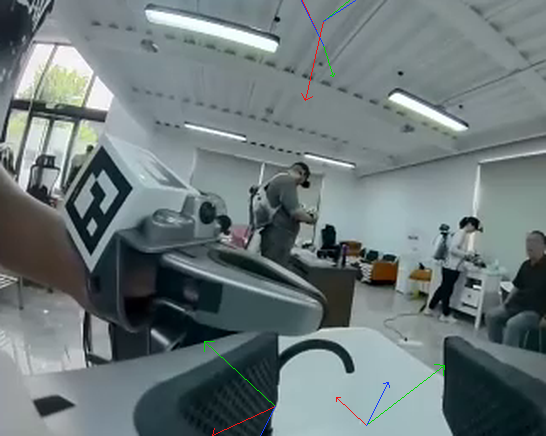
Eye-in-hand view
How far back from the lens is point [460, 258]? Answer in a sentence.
The estimated depth of point [460, 258] from the camera is 2.90 metres.
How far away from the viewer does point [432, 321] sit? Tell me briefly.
The scene depth at point [432, 321] is 2.95 metres.
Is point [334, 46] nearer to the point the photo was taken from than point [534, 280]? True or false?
False.
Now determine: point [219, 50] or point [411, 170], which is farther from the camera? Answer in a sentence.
When point [219, 50] and point [411, 170] are compared by camera distance, the farther is point [411, 170].
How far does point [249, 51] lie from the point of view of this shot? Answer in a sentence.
Seen from the camera, point [249, 51] lies at a depth of 2.83 metres.
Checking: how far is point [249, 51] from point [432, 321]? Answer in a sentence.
Point [432, 321] lies at a distance from point [249, 51] of about 4.28 metres.
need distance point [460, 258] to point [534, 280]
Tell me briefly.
The Euclidean distance from point [460, 258] to point [534, 280] measures 1.47 metres.
